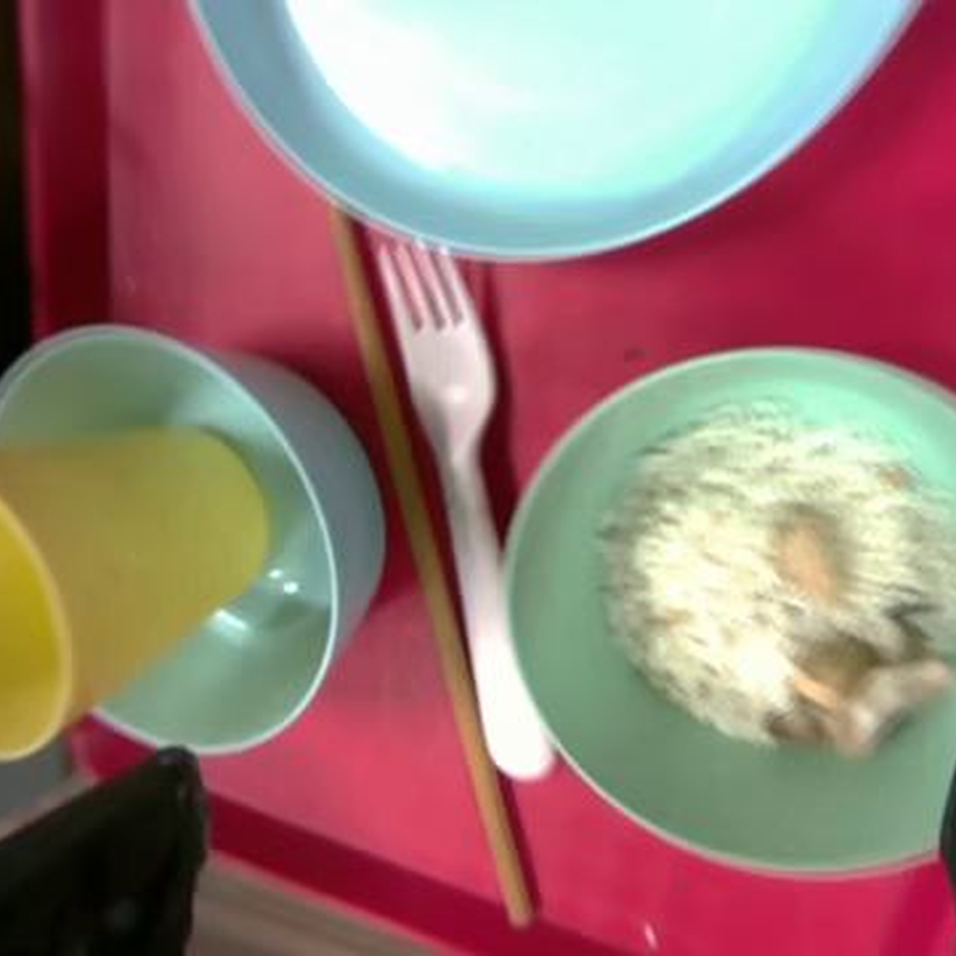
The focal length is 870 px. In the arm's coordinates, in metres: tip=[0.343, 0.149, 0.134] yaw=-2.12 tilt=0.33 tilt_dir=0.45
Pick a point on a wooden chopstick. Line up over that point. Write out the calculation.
Wooden chopstick: pixel (397, 436)
Going straight down, the gripper lands at: (716, 499)
Error right in the picture ≈ -0.092 m
Error up in the picture ≈ 0.008 m
Picture right, in the arm's axes = (cos(yaw), sin(yaw)) = (cos(-2.12), sin(-2.12)) = (-0.522, -0.853)
Picture up, in the arm's axes = (-sin(yaw), cos(yaw)) = (0.853, -0.522)
Move = error right * picture right + error up * picture up = -0.092 * (-0.522, -0.853) + 0.008 * (0.853, -0.522) = (0.055, 0.074) m
Target = tip + move = (0.343, 0.149) + (0.055, 0.074) = (0.398, 0.223) m
Distance to move = sqrt(0.055^2 + 0.074^2) = 0.092 m
Lined up already (within 0.02 m)? 0.092 >= 0.02, so no
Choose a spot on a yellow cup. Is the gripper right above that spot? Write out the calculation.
Yellow cup: pixel (70, 606)
Going straight down, the gripper lands at: (716, 499)
Error right in the picture ≈ -0.130 m
Error up in the picture ≈ -0.016 m
Picture right, in the arm's axes = (cos(yaw), sin(yaw)) = (cos(-2.12), sin(-2.12)) = (-0.522, -0.853)
Picture up, in the arm's axes = (-sin(yaw), cos(yaw)) = (0.853, -0.522)
Move = error right * picture right + error up * picture up = -0.130 * (-0.522, -0.853) + (-0.016) * (0.853, -0.522) = (0.054, 0.119) m
Target = tip + move = (0.343, 0.149) + (0.054, 0.119) = (0.397, 0.268) m
Distance to move = sqrt(0.054^2 + 0.119^2) = 0.131 m
Lined up (within 0.02 m)? 0.131 >= 0.02, so no
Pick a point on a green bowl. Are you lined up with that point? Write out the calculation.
Green bowl: pixel (790, 811)
Going straight down, the gripper lands at: (716, 499)
Error right in the picture ≈ 0.023 m
Error up in the picture ≈ -0.072 m
Picture right, in the arm's axes = (cos(yaw), sin(yaw)) = (cos(-2.12), sin(-2.12)) = (-0.522, -0.853)
Picture up, in the arm's axes = (-sin(yaw), cos(yaw)) = (0.853, -0.522)
Move = error right * picture right + error up * picture up = 0.023 * (-0.522, -0.853) + (-0.072) * (0.853, -0.522) = (-0.073, 0.018) m
Target = tip + move = (0.343, 0.149) + (-0.073, 0.018) = (0.270, 0.167) m
Distance to move = sqrt((-0.073)^2 + 0.018^2) = 0.075 m
Lined up (within 0.02 m)? 0.075 >= 0.02, so no
